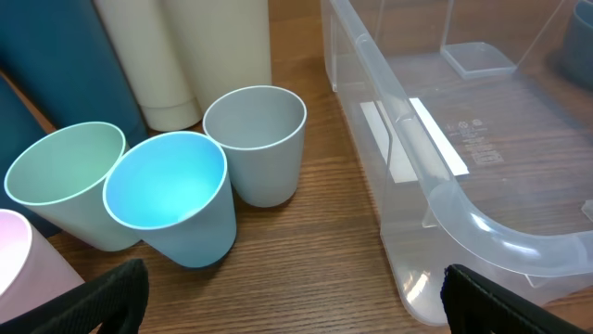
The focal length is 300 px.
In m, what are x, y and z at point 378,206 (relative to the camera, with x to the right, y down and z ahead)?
(0.067, 0.032, 0.250)

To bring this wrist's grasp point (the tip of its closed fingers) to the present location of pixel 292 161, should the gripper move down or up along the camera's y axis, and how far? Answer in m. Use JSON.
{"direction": "up", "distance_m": 0.038}

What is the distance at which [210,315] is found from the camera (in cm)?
20.7

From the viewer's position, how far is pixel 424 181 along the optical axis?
13.2 cm

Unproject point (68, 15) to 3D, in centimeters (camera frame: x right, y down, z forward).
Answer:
(-16.6, -11.0, 21.5)

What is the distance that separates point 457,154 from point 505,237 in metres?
0.201

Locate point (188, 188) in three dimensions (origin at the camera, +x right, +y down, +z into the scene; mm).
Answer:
(-87, 17, 239)

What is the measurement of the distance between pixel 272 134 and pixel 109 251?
167mm

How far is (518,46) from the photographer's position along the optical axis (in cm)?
38.0

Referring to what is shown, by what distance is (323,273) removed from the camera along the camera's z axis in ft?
0.733

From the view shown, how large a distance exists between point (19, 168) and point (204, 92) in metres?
0.147

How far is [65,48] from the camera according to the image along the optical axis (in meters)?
0.222

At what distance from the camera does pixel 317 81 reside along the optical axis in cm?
40.0

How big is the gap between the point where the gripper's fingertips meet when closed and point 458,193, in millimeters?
78

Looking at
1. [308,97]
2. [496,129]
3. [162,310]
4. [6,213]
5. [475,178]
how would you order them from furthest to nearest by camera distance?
[308,97]
[496,129]
[475,178]
[162,310]
[6,213]

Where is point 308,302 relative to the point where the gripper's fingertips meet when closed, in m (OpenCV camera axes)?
(0.008, 0.060, 0.114)

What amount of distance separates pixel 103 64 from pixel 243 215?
0.567ft

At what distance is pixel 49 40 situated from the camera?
0.701 ft

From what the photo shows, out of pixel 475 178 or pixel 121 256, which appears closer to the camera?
pixel 121 256

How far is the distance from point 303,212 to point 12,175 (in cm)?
20.5

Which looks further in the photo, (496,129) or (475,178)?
(496,129)

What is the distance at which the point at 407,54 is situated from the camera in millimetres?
425

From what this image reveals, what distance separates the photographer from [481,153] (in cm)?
29.5

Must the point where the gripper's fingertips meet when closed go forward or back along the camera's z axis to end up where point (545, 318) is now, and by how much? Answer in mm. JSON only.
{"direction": "back", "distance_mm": 33}

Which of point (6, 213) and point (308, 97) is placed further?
point (308, 97)

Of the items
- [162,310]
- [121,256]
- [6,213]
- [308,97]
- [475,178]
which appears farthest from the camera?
[308,97]

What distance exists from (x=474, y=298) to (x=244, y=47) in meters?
0.223
